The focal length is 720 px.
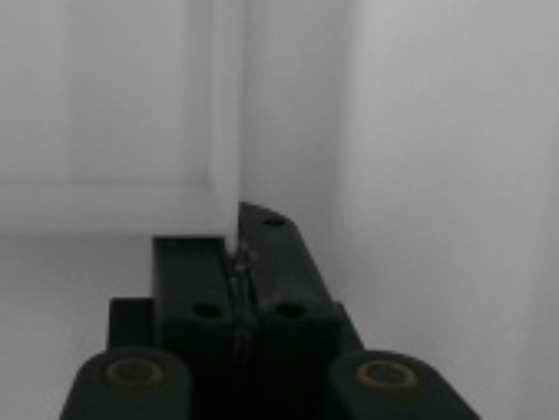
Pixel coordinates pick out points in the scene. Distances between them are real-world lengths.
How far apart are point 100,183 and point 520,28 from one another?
90mm

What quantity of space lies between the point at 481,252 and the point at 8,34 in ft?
0.364

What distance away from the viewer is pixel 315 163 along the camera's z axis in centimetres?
15.7

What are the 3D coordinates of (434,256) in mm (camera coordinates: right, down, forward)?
(33, 10, 165)

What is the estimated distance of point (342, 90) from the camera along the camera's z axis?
0.152 metres

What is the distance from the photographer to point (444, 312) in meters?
0.169

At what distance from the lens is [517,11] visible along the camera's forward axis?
14.8 cm

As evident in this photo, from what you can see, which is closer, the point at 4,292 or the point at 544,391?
the point at 4,292

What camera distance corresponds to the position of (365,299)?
0.167 metres

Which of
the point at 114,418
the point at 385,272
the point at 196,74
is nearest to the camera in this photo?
the point at 114,418

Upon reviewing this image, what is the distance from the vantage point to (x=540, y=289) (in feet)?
0.553

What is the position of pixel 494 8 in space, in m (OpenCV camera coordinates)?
(0.040, -0.039, 0.148)

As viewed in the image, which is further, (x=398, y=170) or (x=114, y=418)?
(x=398, y=170)

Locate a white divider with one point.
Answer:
[219,31]

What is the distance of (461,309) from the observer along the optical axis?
0.169m

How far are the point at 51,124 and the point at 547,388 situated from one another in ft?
0.416

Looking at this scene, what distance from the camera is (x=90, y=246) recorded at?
0.495 feet

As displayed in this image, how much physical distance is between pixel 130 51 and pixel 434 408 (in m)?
0.099
